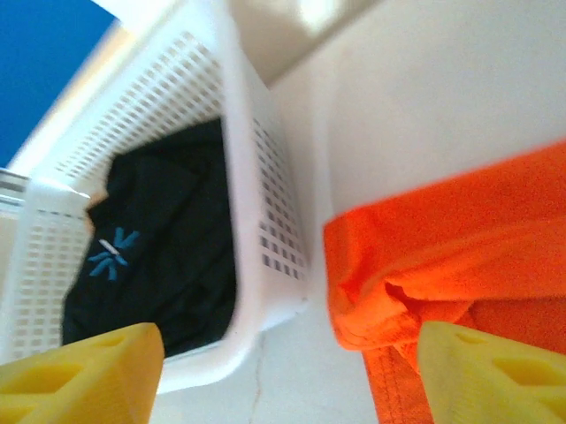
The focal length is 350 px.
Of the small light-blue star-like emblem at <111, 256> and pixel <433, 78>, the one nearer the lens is pixel <433, 78>.
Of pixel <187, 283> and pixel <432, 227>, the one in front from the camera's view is pixel <432, 227>.
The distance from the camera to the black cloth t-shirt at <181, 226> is 11.4 in.
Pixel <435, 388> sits 3.3 in from the camera.
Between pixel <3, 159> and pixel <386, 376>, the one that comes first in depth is pixel <386, 376>.
